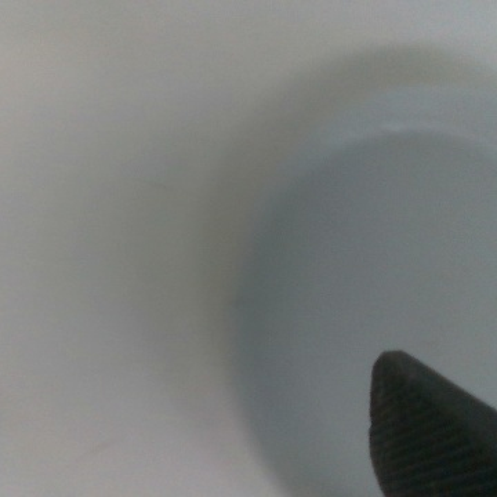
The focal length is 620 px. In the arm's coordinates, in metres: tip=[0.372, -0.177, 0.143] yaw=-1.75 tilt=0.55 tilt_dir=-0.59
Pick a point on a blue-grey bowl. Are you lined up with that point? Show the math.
Blue-grey bowl: at (428, 262)
Going straight down, the gripper lands at: (116, 370)
Error right in the picture ≈ 0.119 m
Error up in the picture ≈ 0.034 m
Picture right, in the arm's axes = (cos(yaw), sin(yaw)) = (cos(-1.75), sin(-1.75)) = (-0.178, -0.984)
Picture up, in the arm's axes = (-sin(yaw), cos(yaw)) = (0.984, -0.178)
Move = error right * picture right + error up * picture up = 0.119 * (-0.178, -0.984) + 0.034 * (0.984, -0.178) = (0.012, -0.123) m
Target = tip + move = (0.372, -0.177) + (0.012, -0.123) = (0.384, -0.300) m
Distance to move = sqrt(0.012^2 + (-0.123)^2) = 0.124 m
Lined up (within 0.02 m)? 0.124 >= 0.02, so no
